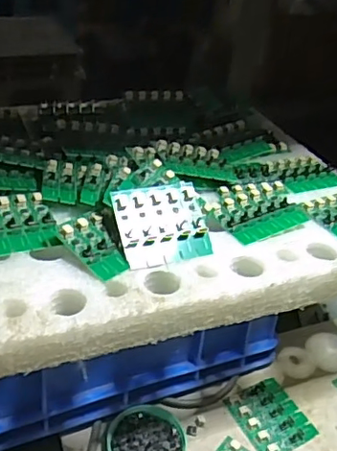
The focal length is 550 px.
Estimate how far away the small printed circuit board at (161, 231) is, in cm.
42.5
